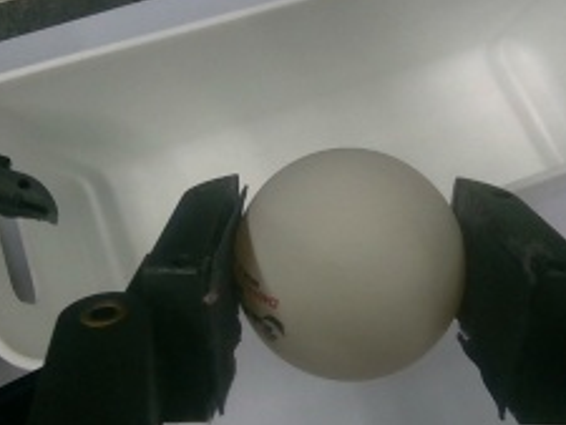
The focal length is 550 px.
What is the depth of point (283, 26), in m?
0.21
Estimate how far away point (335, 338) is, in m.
0.08
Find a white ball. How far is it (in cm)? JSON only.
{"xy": [348, 237], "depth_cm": 8.3}
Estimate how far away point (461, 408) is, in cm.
25.0
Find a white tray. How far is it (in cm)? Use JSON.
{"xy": [504, 61], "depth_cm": 30.2}
